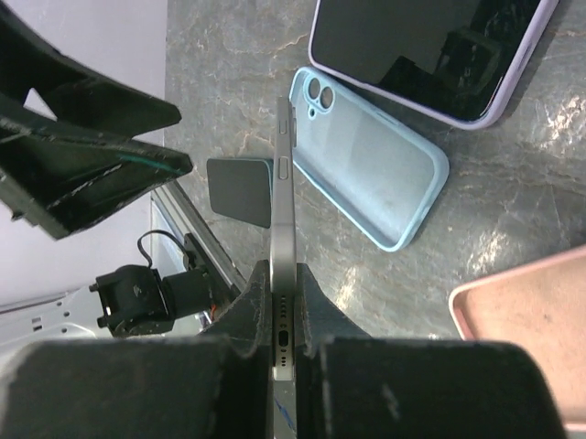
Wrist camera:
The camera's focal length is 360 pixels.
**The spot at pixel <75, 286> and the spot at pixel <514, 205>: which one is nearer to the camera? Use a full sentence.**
Of the spot at pixel <75, 286> and the spot at pixel <514, 205>, the one in front from the camera's view is the spot at pixel <514, 205>.

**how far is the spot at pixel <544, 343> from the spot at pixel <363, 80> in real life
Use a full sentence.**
The real-world distance between the spot at pixel <363, 80> and the spot at pixel <544, 343> is approximately 180mm.

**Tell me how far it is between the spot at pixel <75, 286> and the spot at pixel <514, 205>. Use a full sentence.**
The actual distance between the spot at pixel <75, 286> and the spot at pixel <514, 205> is close to 838mm.

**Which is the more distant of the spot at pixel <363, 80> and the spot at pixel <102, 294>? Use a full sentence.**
Between the spot at pixel <363, 80> and the spot at pixel <102, 294>, the greater distance from the camera belongs to the spot at pixel <102, 294>.

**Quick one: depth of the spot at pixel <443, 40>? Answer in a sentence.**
The distance between the camera and the spot at pixel <443, 40> comes out to 183mm.

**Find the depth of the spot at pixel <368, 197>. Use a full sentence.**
The spot at pixel <368, 197> has a depth from the camera of 258mm.

